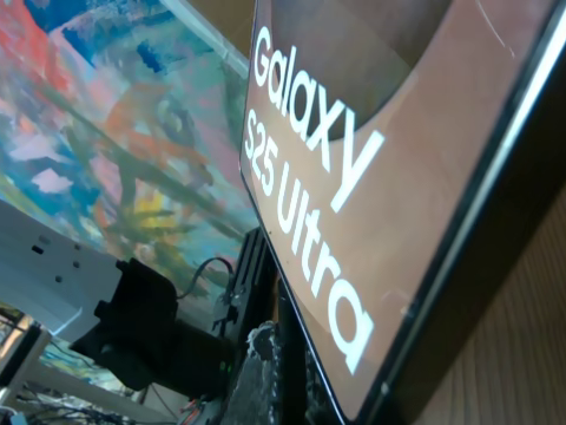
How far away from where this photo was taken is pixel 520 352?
8.78 inches

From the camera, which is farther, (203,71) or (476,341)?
(203,71)

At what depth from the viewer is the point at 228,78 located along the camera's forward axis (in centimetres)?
79.6

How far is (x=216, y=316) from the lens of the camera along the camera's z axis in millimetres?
451

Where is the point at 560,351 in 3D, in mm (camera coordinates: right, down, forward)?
(153, 76, 209)

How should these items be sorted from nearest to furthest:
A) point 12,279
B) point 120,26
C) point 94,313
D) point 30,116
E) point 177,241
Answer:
point 12,279 → point 94,313 → point 120,26 → point 30,116 → point 177,241

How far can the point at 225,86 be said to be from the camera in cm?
81.1

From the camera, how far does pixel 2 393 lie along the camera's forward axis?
110.7cm

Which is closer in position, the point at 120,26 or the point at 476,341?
the point at 476,341

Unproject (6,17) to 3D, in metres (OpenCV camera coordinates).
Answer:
(-0.586, -0.414, 0.801)

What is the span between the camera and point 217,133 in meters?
0.91

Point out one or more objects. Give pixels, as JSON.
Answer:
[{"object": "phone", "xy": [382, 141]}]

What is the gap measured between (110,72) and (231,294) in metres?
0.65

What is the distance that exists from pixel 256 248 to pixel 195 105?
492 mm

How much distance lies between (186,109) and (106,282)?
0.64 m

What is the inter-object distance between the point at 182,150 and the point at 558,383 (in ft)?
2.96

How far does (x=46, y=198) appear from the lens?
126.4 cm

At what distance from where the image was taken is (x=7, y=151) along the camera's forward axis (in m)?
1.12
